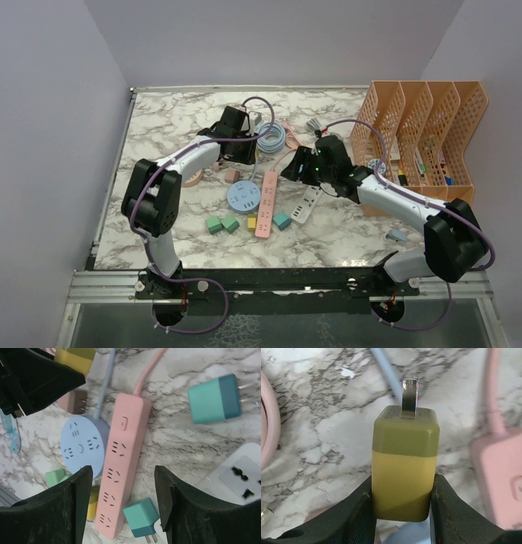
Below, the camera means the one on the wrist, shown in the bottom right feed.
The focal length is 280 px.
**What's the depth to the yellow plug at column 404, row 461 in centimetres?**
The yellow plug at column 404, row 461 sits about 11.2 cm away.

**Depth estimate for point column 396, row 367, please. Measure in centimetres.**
18.8 cm.

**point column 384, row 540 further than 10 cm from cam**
Yes.

